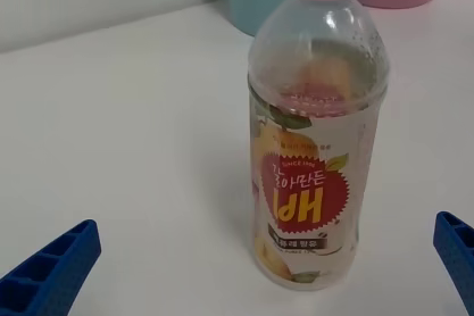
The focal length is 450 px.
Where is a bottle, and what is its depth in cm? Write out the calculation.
Pixel: (317, 107)
Edges: (250, 105), (380, 105)
Apparent span = 380 − 250 = 130 px
Physical span ≈ 6.1 cm
Depth = focal length × physical span ÷ apparent span = 450 × 6.1 ÷ 130 = 21.1 cm
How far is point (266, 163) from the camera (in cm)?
23.0
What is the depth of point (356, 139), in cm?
20.8
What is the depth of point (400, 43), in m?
0.521
